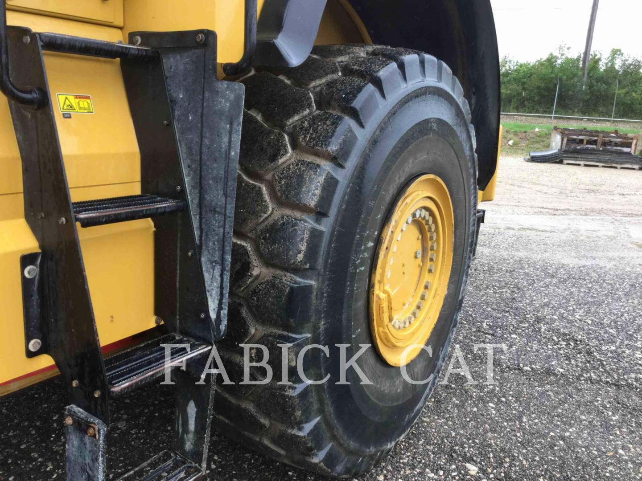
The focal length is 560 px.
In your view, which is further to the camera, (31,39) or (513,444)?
(513,444)

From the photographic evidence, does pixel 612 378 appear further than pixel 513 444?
Yes

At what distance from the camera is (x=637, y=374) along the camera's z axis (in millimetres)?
2736

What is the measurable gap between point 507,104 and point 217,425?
2828 centimetres

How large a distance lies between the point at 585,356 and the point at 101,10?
273 centimetres

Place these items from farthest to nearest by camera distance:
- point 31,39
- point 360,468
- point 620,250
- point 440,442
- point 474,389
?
point 620,250 → point 474,389 → point 440,442 → point 360,468 → point 31,39

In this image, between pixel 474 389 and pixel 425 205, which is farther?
pixel 474 389

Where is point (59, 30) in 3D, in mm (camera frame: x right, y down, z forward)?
(-525, -422, 1125)

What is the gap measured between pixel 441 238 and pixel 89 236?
130 cm

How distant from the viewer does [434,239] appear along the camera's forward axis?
6.66 feet

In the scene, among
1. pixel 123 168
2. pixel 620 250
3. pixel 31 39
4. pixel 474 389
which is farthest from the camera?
pixel 620 250

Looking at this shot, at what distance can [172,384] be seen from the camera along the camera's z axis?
2176 mm

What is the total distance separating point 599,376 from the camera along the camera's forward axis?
270cm

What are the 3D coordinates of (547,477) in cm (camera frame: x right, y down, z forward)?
(79, 82, 194)

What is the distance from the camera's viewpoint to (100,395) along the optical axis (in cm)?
104

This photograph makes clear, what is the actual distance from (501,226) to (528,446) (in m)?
4.56

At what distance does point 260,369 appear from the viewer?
1408 millimetres

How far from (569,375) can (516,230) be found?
12.2 ft

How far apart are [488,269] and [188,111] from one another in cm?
363

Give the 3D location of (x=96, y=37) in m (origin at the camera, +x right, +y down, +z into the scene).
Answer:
(-0.48, -0.43, 1.20)

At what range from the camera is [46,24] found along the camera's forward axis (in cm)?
111

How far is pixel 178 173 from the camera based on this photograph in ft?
3.88

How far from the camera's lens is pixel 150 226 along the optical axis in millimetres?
1243
